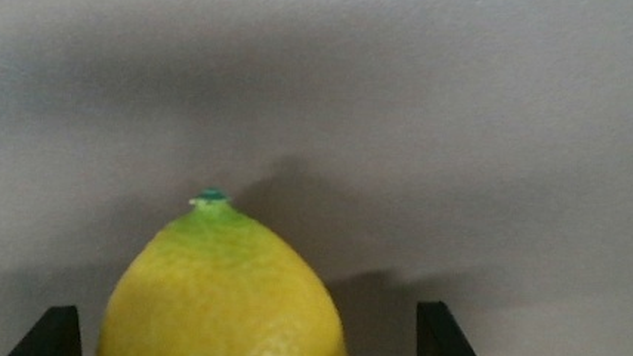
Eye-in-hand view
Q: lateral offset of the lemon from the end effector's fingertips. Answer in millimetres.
3 millimetres left
